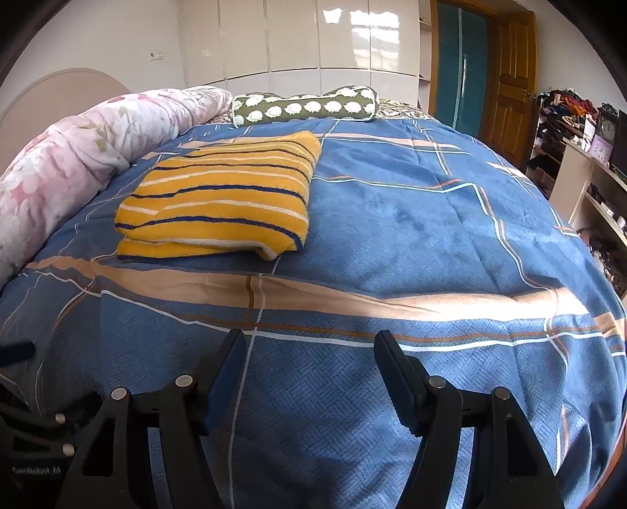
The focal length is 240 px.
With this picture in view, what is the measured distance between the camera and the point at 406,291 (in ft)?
0.53

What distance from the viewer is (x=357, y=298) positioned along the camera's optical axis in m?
0.16

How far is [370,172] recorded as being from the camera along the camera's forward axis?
306mm

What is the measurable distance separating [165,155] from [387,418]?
0.65m

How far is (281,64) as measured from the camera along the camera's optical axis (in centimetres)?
147.9

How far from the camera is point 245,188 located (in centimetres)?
20.1

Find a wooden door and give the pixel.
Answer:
[513, 78]

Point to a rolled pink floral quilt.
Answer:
(78, 145)

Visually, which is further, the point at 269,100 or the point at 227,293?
the point at 269,100

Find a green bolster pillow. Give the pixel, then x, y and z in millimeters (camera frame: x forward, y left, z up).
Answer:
(306, 106), at (532, 9, 433)

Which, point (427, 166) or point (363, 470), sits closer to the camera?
point (363, 470)

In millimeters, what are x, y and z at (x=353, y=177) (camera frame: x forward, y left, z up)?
(293, -57, 120)

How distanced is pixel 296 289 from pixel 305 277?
0.01m

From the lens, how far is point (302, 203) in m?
0.20

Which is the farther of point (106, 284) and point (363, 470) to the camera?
point (106, 284)

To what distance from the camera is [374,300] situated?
15.5 centimetres

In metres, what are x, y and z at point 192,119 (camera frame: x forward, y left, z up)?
(0.675, 0.425, 0.548)

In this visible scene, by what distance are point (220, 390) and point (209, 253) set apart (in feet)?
0.46

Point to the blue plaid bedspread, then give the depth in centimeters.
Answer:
[412, 243], 19.7 centimeters

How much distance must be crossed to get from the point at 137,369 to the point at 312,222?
0.614 ft

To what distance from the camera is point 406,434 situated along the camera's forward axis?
9.6 cm
